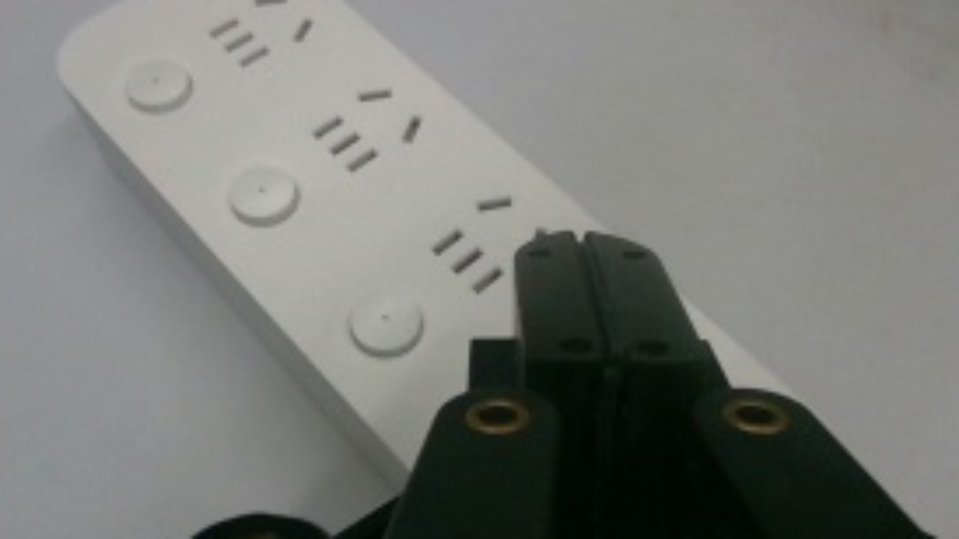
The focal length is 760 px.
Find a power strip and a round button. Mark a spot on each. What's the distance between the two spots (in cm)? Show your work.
Power strip: at (351, 201), depth ≈ 16.8 cm
Round button: at (386, 316), depth ≈ 15.5 cm
Offset in the image plane ≈ 2.8 cm
Depth offset = 16.8 - 15.5 = 1.3 cm
Straight-line distance = √(offset in the image plane² + depth offset²) = √(2.8² + 1.3²) = 3.1 cm
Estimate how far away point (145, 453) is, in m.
0.173
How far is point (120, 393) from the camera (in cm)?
17.9
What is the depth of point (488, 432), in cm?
7.3
